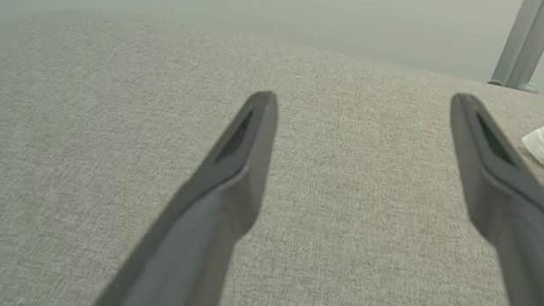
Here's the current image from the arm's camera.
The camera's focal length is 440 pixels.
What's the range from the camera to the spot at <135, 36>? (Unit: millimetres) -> approx. 428 millimetres
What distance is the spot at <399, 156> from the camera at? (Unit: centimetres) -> approx. 31.0 centimetres
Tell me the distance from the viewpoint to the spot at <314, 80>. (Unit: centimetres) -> approx. 38.8 centimetres
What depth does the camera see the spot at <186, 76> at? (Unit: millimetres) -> approx. 373 millimetres
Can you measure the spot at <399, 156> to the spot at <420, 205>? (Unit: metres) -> approx. 0.048 metres
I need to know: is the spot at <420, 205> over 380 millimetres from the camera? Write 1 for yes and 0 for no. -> 0
